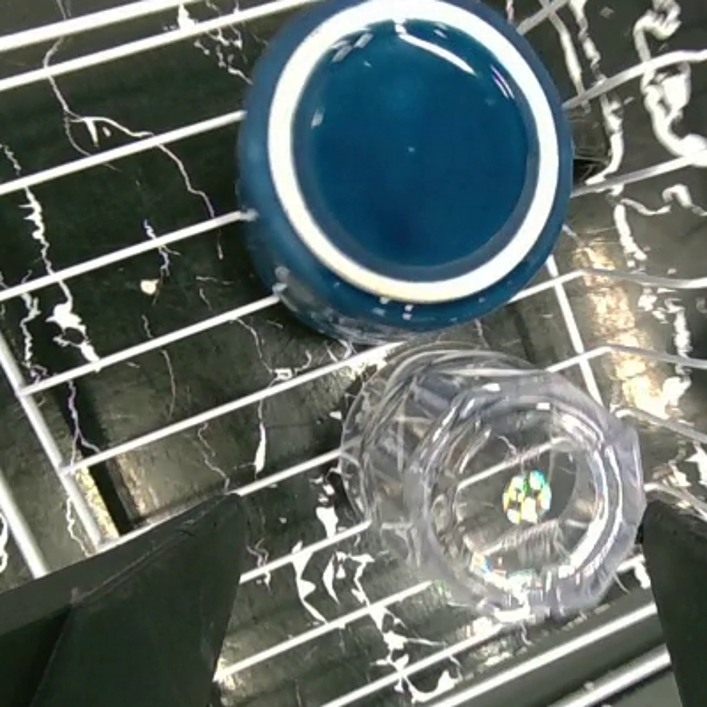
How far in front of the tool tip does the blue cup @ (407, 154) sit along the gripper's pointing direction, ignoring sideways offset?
around 76 millimeters
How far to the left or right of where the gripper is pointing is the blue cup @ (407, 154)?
left by 10 millimeters
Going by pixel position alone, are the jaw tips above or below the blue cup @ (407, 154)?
below
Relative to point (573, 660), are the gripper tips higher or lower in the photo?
higher
